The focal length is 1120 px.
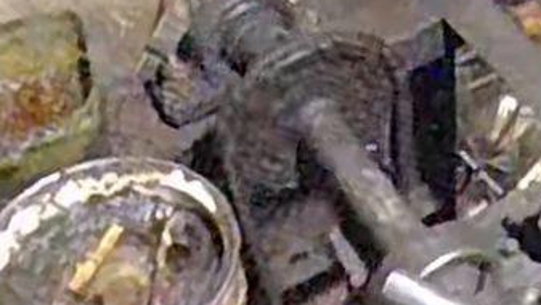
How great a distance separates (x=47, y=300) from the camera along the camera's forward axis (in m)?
0.784

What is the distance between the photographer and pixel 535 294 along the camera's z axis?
69.9 centimetres

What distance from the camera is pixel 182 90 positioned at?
0.932 metres

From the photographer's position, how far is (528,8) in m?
1.866

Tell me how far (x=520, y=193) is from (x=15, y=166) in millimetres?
385

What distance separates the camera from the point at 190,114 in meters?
0.931

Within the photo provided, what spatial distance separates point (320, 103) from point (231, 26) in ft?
0.437

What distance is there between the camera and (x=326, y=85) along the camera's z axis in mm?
822

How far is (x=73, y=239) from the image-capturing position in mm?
838

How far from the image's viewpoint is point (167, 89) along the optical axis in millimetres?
932

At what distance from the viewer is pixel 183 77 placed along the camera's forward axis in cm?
93.0

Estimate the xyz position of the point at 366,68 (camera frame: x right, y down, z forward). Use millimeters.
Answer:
(71, -62, 821)

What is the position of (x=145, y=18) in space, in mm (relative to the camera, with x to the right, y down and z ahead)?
(-185, -200, 1685)

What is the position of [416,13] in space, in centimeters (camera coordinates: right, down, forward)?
(13.6, -12.9, 102.9)

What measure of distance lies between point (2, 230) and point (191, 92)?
0.674ft
